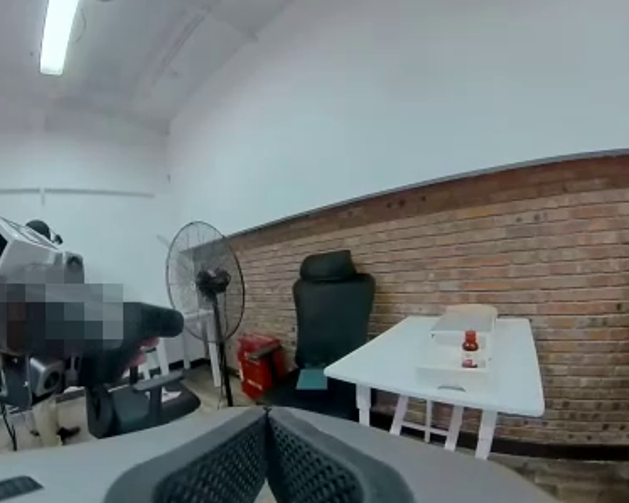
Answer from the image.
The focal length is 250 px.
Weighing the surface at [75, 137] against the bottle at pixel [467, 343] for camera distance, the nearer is the bottle at pixel [467, 343].
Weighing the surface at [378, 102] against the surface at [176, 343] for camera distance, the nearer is the surface at [378, 102].
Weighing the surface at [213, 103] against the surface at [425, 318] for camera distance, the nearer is the surface at [425, 318].
